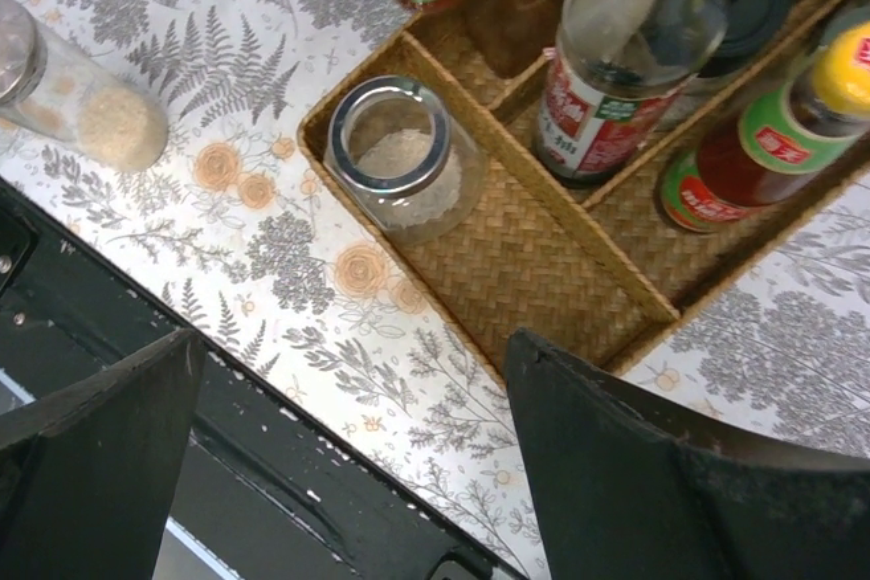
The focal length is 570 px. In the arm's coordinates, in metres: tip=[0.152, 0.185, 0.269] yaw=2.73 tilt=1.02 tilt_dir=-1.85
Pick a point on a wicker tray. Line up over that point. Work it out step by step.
Wicker tray: pixel (564, 262)
Going straight down, the gripper lands at: (440, 343)
Gap right in the picture ≈ 0.087 m
Gap up in the picture ≈ 0.054 m
Picture right, in the arm's axes = (cos(yaw), sin(yaw)) = (cos(2.73), sin(2.73)) = (-0.916, 0.400)
Picture up, in the arm's axes = (-sin(yaw), cos(yaw)) = (-0.400, -0.916)
Move = gap right × picture right + gap up × picture up = 0.087 × (-0.916, 0.400) + 0.054 × (-0.400, -0.916) = (-0.101, -0.015) m
New position = tip + move = (0.152, 0.185) + (-0.101, -0.015) = (0.051, 0.170) m
Length of the move = √((-0.101)² + (-0.015)²) = 0.102 m
Lined up to begin with (within 0.02 m)? 0.102 ≥ 0.02, so no
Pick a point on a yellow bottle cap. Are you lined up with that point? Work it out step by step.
Yellow bottle cap: pixel (861, 70)
Going straight down, the gripper lands at: (440, 343)
Gap right in the picture ≈ 0.165 m
Gap up in the picture ≈ 0.090 m
Picture right, in the arm's axes = (cos(yaw), sin(yaw)) = (cos(2.73), sin(2.73)) = (-0.916, 0.400)
Picture up, in the arm's axes = (-sin(yaw), cos(yaw)) = (-0.400, -0.916)
Move = gap right × picture right + gap up × picture up = 0.165 × (-0.916, 0.400) + 0.090 × (-0.400, -0.916) = (-0.187, -0.016) m
New position = tip + move = (0.152, 0.185) + (-0.187, -0.016) = (-0.035, 0.169) m
Length of the move = √((-0.187)² + (-0.016)²) = 0.188 m
Lined up (within 0.02 m)? 0.188 ≥ 0.02, so no
